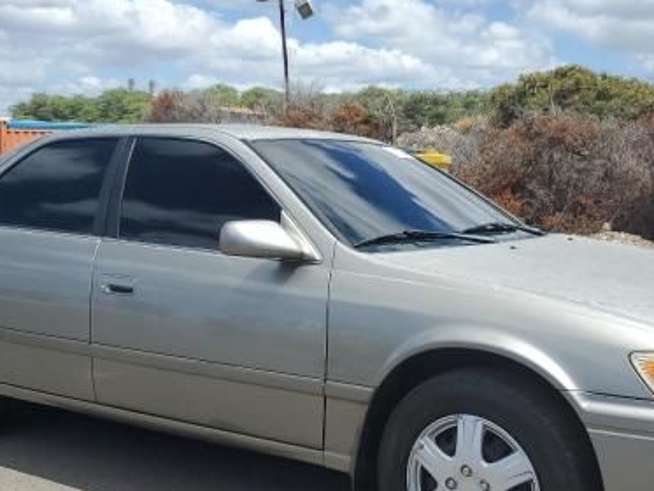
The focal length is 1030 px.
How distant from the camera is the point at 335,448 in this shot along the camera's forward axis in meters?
3.90

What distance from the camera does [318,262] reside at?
3959 millimetres

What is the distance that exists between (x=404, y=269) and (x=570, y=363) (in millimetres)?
742

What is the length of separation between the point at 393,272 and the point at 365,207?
576mm

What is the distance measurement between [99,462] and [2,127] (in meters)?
29.8

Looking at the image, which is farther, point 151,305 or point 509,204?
point 509,204

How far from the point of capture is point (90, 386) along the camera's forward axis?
15.3 ft

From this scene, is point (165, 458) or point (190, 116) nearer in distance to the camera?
point (165, 458)

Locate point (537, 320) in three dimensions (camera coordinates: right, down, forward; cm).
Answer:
(70, 25, 344)

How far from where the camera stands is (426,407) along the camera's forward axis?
142 inches

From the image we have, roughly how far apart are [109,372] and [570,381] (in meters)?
2.13

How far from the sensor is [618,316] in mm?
3376

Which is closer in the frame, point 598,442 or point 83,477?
point 598,442

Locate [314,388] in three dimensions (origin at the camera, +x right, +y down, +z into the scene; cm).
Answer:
(-5, 54, 389)

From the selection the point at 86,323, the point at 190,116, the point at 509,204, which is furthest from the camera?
the point at 190,116

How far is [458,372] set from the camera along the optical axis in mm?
3591

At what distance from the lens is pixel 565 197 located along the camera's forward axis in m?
14.0

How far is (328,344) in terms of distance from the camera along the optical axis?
384cm

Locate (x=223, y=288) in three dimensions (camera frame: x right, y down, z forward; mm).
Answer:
(-413, 171, 4155)

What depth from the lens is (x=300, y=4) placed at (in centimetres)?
2594

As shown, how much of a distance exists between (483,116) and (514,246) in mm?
14066

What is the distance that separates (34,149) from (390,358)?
2509 millimetres

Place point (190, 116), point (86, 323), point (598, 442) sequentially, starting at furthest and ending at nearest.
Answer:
point (190, 116) → point (86, 323) → point (598, 442)
